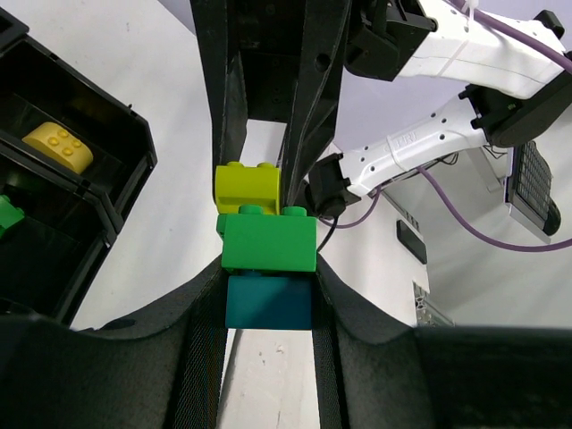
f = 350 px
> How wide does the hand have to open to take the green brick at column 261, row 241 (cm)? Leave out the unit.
1.8
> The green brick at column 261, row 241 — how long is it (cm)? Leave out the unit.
3.0
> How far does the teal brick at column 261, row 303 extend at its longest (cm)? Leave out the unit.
2.8
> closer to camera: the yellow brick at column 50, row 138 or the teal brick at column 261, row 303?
teal brick
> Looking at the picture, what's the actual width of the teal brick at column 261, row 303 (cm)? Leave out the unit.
1.7
